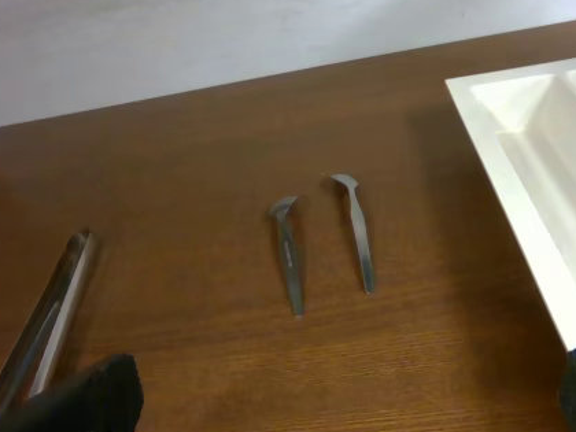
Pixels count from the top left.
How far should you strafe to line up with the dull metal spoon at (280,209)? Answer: left: 2.4in
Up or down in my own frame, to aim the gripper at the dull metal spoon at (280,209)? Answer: down
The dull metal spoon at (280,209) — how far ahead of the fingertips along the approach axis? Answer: around 10.6in
